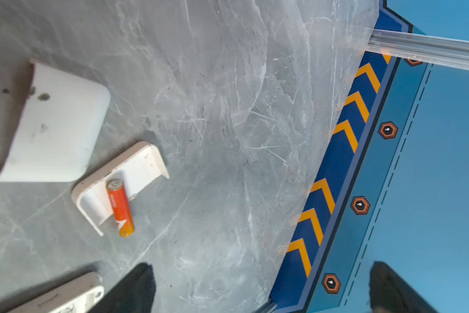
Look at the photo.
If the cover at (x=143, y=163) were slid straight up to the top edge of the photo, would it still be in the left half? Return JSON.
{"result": "yes"}

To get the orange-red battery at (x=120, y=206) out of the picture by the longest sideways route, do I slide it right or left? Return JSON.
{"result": "right"}

